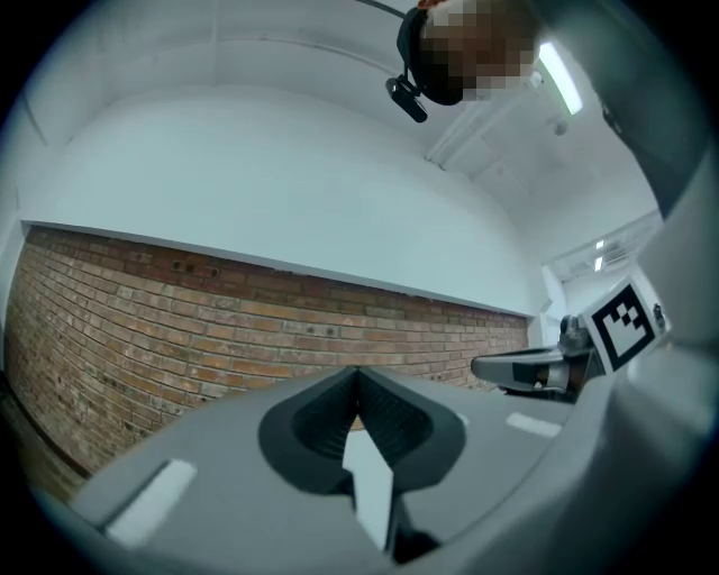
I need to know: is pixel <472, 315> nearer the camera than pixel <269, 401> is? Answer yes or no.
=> No.
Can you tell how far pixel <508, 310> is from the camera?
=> 45.5in.
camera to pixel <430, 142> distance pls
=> 54.5in.
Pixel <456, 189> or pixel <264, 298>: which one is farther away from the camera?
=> Pixel <456, 189>.
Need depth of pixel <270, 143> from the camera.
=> 27.2in.
